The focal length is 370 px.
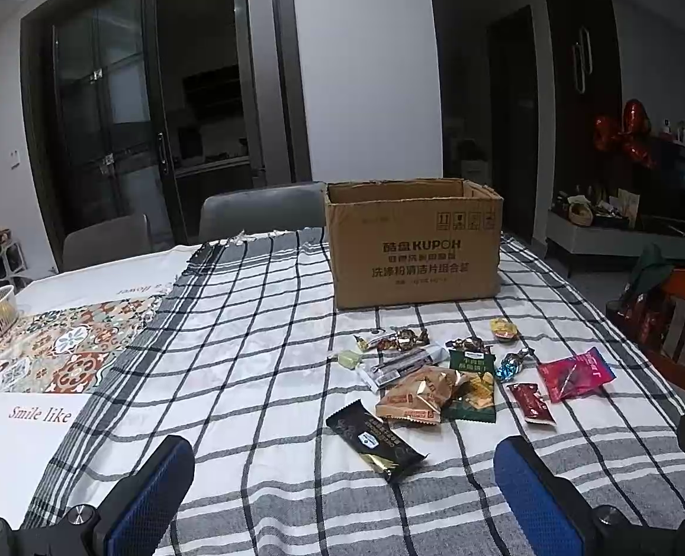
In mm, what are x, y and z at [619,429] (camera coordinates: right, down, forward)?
(269, 133, 251)

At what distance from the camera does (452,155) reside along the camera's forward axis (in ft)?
11.88

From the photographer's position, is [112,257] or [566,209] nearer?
[112,257]

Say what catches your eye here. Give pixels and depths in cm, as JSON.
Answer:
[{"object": "open cardboard box", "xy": [411, 247], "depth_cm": 46.6}, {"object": "pink-red bag", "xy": [576, 374], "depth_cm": 30.6}, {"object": "black bar", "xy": [375, 446], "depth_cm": 27.1}, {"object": "small dark red packet", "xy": [530, 404], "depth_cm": 28.6}, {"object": "green packet", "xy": [476, 389], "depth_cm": 31.8}, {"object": "gold packet", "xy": [420, 392], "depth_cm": 29.3}]

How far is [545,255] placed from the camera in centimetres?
250.7

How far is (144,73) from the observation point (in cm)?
141.8

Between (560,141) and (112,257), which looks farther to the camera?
(560,141)

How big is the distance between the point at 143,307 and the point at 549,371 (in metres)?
0.64

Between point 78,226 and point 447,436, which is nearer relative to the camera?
point 447,436

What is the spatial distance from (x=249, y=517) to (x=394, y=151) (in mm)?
1564

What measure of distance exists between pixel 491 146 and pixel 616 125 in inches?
60.43

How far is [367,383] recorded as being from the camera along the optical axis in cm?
35.3

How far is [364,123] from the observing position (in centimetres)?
150.8

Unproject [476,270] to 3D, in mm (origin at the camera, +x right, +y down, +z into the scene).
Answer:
(185, -14, 483)

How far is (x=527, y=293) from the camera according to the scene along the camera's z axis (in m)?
0.51

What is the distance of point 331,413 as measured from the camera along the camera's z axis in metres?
0.32

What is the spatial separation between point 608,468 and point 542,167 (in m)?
2.84

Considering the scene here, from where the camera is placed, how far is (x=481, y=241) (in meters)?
0.46
